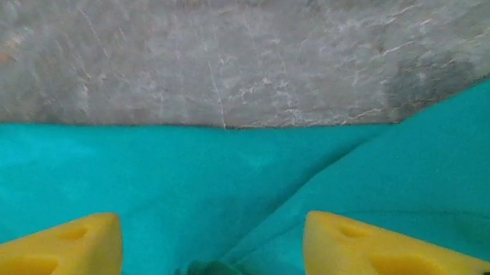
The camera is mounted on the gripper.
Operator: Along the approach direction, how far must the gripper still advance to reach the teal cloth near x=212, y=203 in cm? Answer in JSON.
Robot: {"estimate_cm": 6.1}
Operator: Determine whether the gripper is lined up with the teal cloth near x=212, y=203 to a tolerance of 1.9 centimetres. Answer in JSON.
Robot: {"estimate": false}
